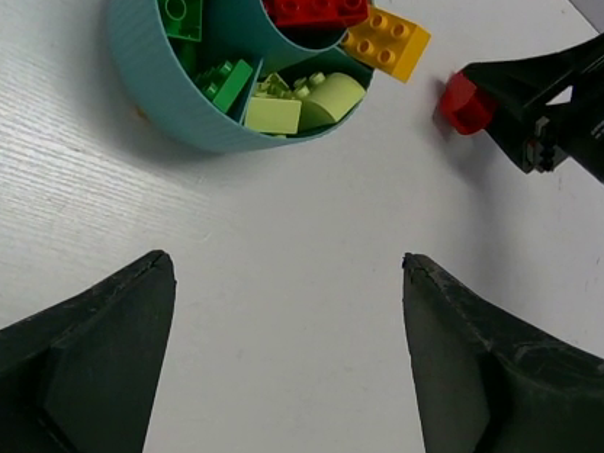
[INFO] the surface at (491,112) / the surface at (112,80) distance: 33 centimeters
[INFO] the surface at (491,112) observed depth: 51 centimeters
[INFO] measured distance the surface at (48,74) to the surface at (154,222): 11 centimeters
